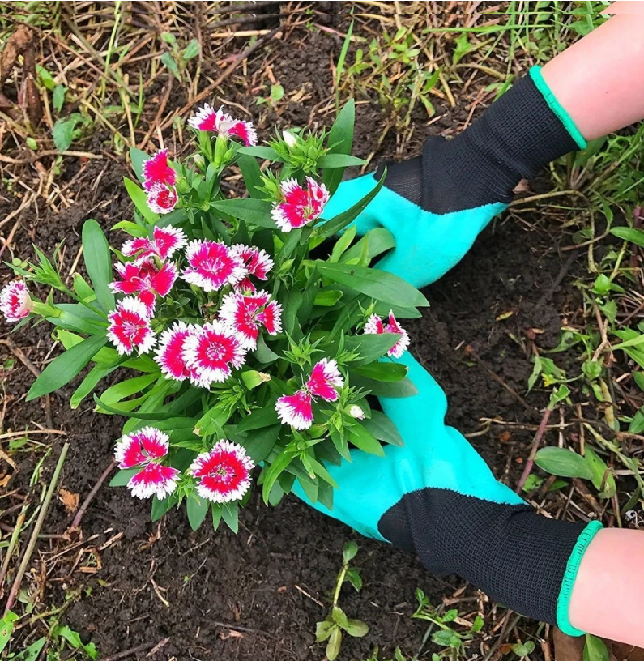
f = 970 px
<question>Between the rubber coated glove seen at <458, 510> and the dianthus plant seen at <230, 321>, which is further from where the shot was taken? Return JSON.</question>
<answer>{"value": "rubber coated glove"}</answer>
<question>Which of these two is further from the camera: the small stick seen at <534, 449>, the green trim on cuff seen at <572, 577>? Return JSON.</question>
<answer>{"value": "small stick"}</answer>
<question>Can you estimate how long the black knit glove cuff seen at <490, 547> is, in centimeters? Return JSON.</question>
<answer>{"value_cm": 13.5}</answer>
